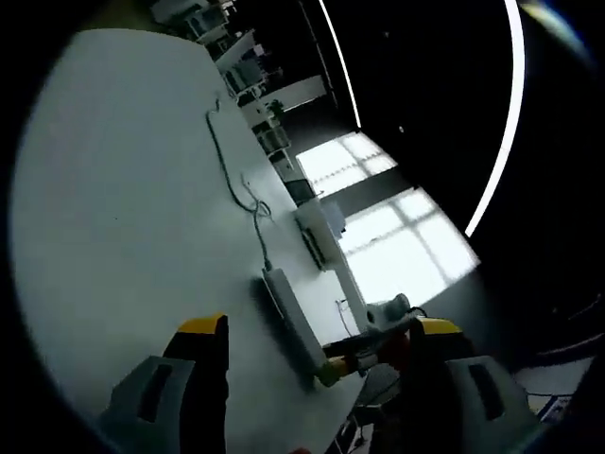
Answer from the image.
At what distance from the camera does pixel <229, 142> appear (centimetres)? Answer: 46.8 centimetres.
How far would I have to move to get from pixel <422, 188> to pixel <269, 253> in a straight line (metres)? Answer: 3.459 metres.
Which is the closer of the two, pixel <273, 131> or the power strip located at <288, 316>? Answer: The power strip located at <288, 316>.
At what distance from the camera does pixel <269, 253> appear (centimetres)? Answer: 43.5 centimetres.
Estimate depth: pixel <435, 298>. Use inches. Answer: 88.0 inches.
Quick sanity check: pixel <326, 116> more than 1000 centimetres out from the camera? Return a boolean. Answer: False
